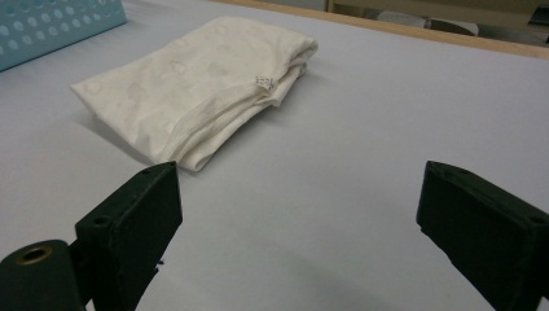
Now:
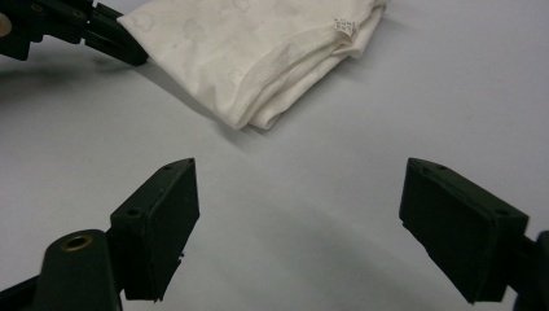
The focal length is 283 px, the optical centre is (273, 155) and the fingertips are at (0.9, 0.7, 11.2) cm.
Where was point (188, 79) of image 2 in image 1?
[128, 132]
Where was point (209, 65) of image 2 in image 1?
[147, 119]
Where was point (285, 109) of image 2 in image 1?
[213, 152]
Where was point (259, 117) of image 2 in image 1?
[189, 160]
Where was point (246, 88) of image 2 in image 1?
[175, 135]
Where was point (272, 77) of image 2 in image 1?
[199, 125]
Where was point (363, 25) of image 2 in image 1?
[281, 80]
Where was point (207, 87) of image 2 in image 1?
[143, 137]
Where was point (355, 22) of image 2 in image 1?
[273, 78]
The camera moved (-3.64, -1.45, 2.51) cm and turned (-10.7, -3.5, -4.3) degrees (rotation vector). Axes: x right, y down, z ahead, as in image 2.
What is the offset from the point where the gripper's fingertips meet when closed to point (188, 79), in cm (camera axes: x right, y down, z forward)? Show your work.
In image 1: (128, 132)
Lens distortion: small
Corrected for the turn = (128, 132) rotated by (10.7, 3.5, 4.3) degrees = (149, 68)
Shift in x = 149 − 188 = -39 px
Pixels from centre = 149 − 273 = -124 px
Depth = (focal length × move right − pixels from centre × move ahead) / shift = (283 × (-3.64) − (-124) × 2.51) / (-39) = (-1030.12 − (-311.24)) / (-39) = -718.88 / (-39) = 18.4 cm
Right of the camera = (x − centre x) × depth / focal length = (188 − 273) × 18.4 / 283 = -5.5 cm
Down from the camera = (y − centre y) × depth / focal length = (79 − 155) × 18.4 / 283 = -4.9 cm
From the fingertips = (right, down, depth) − fingertips = (-5.5, -4.9, 18.4) − (0.9, 0.7, 11.2) = (-6.4, -5.6, 7.2) cm
Between the fingers? no
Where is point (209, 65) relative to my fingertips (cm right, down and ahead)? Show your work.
In image 1: (147, 119)
Lens distortion: small
Corrected for the turn = (147, 119) rotated by (10.7, 3.5, 4.3) degrees = (167, 56)
Shift in x = 167 − 209 = -42 px
Pixels from centre = 167 − 273 = -106 px
Depth = (focal length × move right − pixels from centre × move ahead) / shift = (283 × (-3.64) − (-106) × 2.51) / (-42) = (-1030.12 − (-266.06)) / (-42) = -764.06 / (-42) = 18.2 cm
Right of the camera = (x − centre x) × depth / focal length = (209 − 273) × 18.2 / 283 = -4.1 cm
Down from the camera = (y − centre y) × depth / focal length = (65 − 155) × 18.2 / 283 = -5.8 cm
From the fingertips = (right, down, depth) − fingertips = (-4.1, -5.8, 18.2) − (0.9, 0.7, 11.2) = (-5.0, -6.5, 7.0) cm
Between the fingers? no
